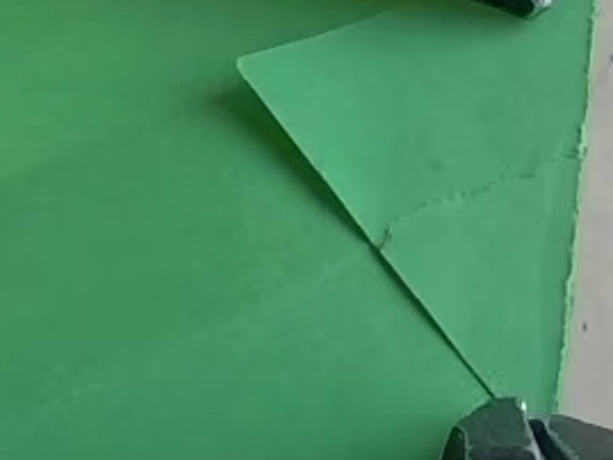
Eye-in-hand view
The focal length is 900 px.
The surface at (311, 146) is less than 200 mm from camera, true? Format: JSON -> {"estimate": true}
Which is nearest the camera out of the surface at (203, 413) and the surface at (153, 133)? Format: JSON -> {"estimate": "surface at (203, 413)"}
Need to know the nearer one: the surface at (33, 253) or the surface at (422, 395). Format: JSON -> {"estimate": "surface at (422, 395)"}
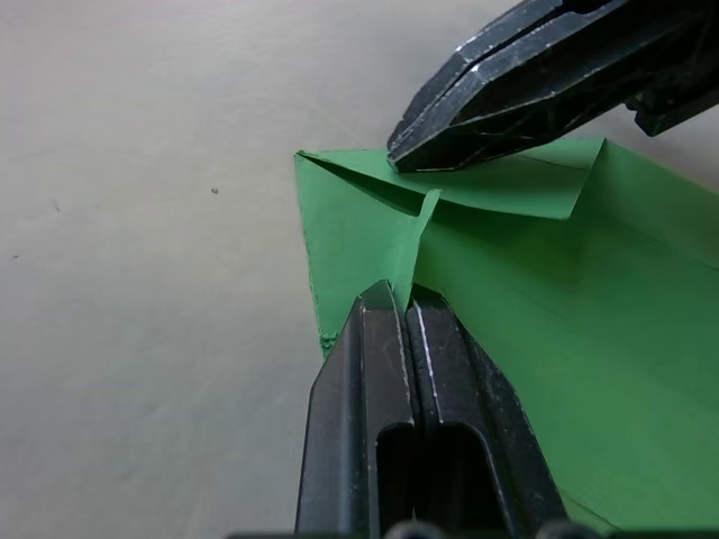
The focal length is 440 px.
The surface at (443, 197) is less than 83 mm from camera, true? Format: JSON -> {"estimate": false}
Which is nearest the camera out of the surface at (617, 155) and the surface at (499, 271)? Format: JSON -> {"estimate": "surface at (499, 271)"}
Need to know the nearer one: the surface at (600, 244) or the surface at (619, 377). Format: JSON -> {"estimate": "surface at (619, 377)"}
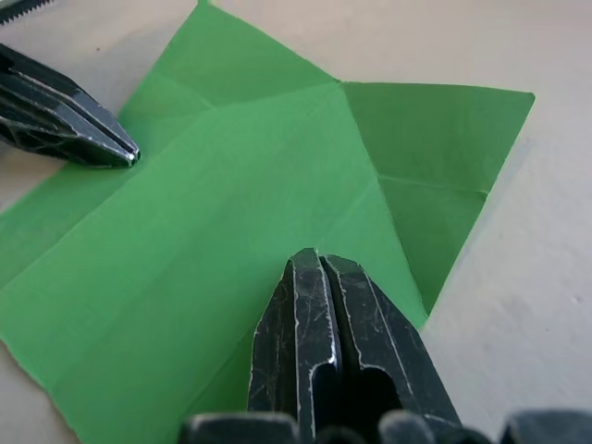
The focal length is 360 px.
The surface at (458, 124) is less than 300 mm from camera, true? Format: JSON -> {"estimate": true}
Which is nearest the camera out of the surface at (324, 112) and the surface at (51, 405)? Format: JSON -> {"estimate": "surface at (51, 405)"}
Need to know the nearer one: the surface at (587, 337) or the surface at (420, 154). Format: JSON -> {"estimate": "surface at (587, 337)"}
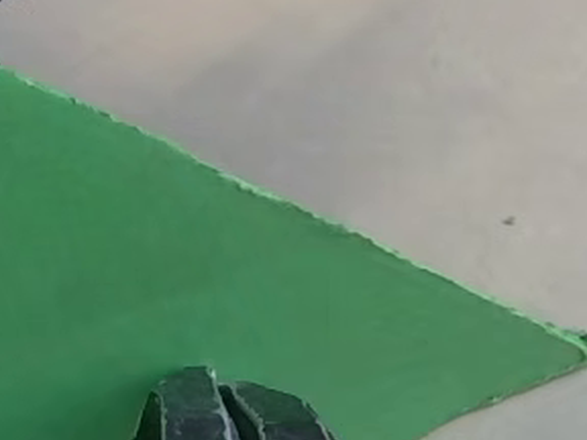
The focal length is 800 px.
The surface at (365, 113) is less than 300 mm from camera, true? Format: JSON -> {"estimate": true}
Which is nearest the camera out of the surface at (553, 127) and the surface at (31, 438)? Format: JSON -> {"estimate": "surface at (31, 438)"}
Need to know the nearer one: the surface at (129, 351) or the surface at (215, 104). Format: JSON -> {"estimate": "surface at (129, 351)"}
